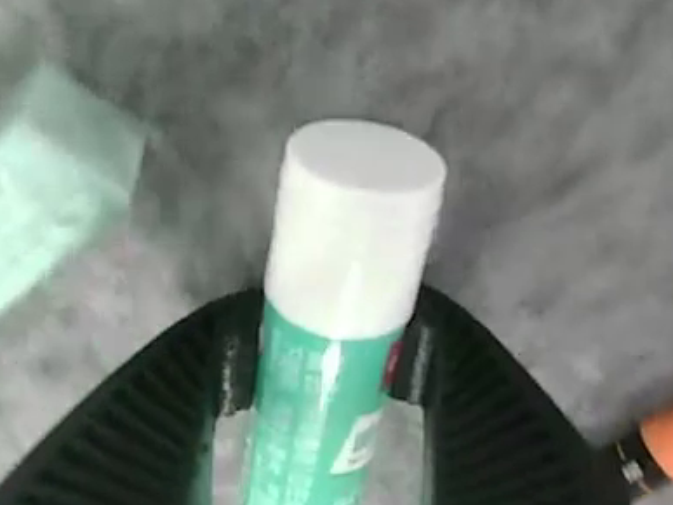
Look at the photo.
What's the distance between the glue stick located at [326, 380] and the point at [259, 242]? Measure in cm.
2.4
What's the camera depth reading for the point at [491, 253]? Measure in cm.
11.6
Give me the range from the camera to the glue stick located at [326, 380]. Measure in cm.
10.2
please estimate depth for the point at [524, 63]
Measure in cm.
9.8
